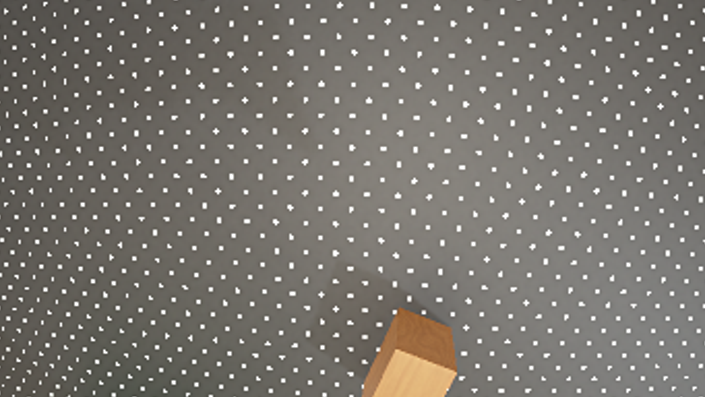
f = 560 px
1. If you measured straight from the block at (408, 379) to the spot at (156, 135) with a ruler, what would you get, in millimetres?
approx. 154 millimetres
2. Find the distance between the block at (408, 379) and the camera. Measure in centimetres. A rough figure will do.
approx. 21 centimetres
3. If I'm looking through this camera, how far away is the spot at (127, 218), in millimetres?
approx. 254 millimetres
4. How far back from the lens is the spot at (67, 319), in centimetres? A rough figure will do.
approx. 27 centimetres
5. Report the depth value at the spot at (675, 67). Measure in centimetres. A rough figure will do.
approx. 21 centimetres
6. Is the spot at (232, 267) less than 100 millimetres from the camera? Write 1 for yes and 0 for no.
0
